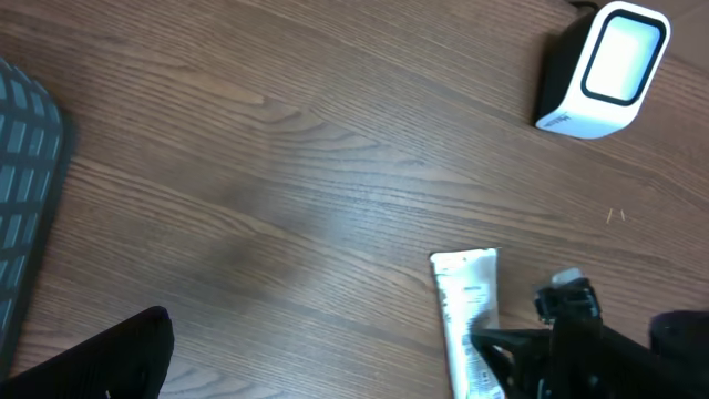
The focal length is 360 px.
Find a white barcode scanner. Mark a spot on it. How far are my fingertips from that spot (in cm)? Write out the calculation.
Where the fingertips would meet: at (351, 328), depth ≈ 9.5 cm
White barcode scanner: at (604, 57), depth ≈ 36.0 cm
Forward = object depth - fingertip depth = 36.0 - 9.5 = 26.5 cm
Right of the fingertips ≈ 25.2 cm
Down from the fingertips ≈ -17.9 cm
Straight-line distance = √(forward² + right² + down²) = √(26.5² + 25.2² + (-17.9)²) = 40.7 cm
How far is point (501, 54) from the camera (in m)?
0.42
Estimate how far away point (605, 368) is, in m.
0.07
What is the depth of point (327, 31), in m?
0.39
